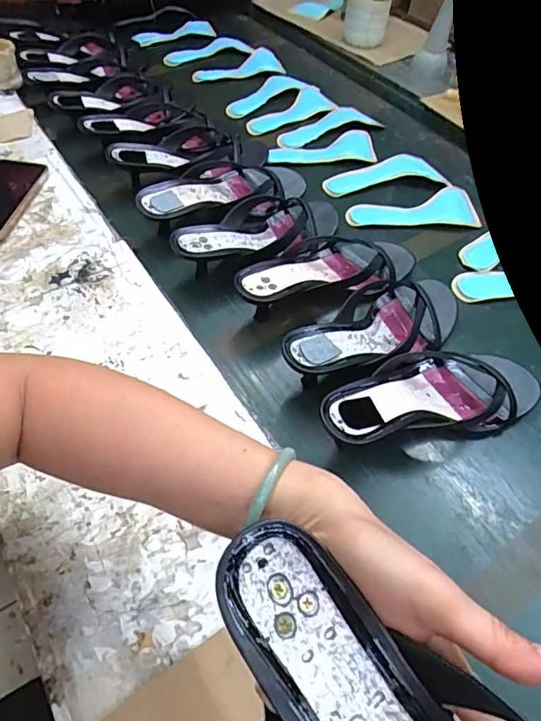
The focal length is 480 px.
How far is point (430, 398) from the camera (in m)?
0.458
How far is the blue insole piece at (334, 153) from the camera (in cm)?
85.7
